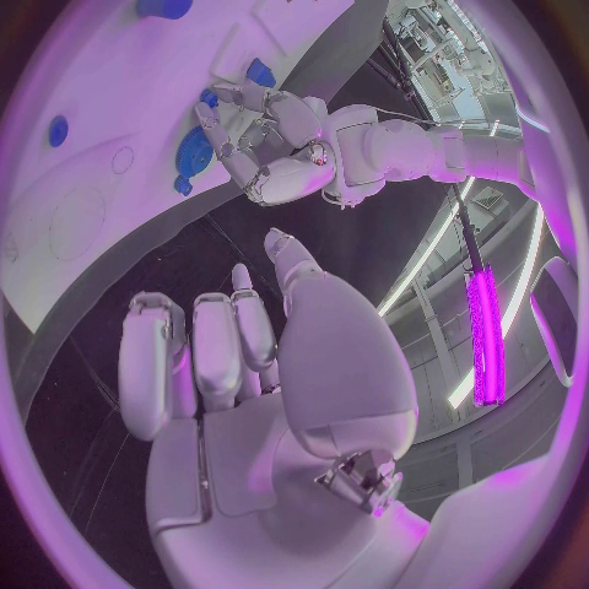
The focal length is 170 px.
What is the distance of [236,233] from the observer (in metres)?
0.944

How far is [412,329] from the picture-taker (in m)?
2.456

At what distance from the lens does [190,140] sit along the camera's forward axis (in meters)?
0.145

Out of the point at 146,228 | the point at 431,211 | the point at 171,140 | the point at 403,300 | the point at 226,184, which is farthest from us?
the point at 403,300

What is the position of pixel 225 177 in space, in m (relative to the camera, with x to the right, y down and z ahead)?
(-0.137, -0.202, 0.311)

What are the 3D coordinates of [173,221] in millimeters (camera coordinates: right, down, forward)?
(-210, -106, 250)

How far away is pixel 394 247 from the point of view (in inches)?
37.44

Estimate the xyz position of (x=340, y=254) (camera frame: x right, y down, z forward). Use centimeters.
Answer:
(33.2, -19.8, 101.6)

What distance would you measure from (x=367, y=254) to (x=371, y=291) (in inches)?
10.07

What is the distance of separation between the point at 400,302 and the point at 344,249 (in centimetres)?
239.7

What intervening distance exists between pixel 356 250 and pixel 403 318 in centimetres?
250.3

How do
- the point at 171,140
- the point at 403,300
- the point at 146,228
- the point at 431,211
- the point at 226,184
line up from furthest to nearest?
the point at 403,300 → the point at 431,211 → the point at 226,184 → the point at 146,228 → the point at 171,140

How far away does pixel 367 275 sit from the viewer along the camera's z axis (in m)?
1.074

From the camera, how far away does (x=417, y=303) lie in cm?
234.6

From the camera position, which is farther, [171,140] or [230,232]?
[230,232]

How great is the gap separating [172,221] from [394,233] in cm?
112.4

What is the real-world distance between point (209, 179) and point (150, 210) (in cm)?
13.2

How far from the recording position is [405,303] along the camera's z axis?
2524mm

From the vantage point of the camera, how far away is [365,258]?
101.2 cm

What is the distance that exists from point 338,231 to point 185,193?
889 millimetres

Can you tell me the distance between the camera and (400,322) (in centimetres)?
272.9

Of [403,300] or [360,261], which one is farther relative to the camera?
[403,300]
